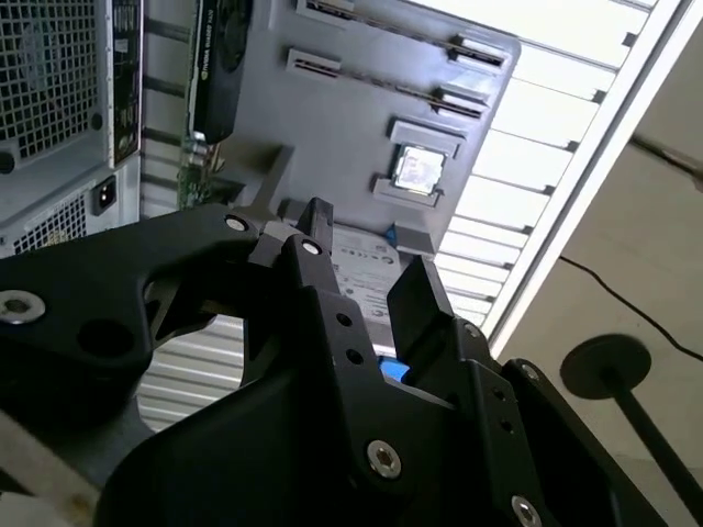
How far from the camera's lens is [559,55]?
314 millimetres

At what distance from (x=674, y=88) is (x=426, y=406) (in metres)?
1.298

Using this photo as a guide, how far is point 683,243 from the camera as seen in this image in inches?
50.31

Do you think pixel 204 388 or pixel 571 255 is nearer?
pixel 204 388

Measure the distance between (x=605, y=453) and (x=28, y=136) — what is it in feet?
0.874

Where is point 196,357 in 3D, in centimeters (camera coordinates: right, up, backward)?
(-16.8, -10.3, -47.1)

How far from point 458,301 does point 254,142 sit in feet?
0.799

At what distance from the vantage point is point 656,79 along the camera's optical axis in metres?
0.322

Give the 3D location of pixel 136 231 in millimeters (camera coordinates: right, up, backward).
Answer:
(-42, 6, -85)

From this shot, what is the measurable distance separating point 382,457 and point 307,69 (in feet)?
0.940

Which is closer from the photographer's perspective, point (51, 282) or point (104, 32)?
point (51, 282)

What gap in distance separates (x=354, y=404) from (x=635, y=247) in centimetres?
148.4

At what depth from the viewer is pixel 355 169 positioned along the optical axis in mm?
352

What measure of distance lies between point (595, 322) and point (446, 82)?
1.372m

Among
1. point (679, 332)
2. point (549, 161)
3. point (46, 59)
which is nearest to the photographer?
point (46, 59)

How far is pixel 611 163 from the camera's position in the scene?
355 mm

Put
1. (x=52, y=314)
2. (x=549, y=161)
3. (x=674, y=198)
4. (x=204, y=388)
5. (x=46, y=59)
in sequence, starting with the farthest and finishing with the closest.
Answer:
1. (x=674, y=198)
2. (x=204, y=388)
3. (x=549, y=161)
4. (x=46, y=59)
5. (x=52, y=314)

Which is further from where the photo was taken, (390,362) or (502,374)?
(390,362)

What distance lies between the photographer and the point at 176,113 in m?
0.338

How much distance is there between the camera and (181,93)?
330 millimetres

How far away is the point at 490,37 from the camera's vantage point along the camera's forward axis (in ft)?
0.990

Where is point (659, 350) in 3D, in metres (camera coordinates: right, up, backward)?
(1.082, -0.309, -1.505)

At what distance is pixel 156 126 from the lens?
13.53 inches
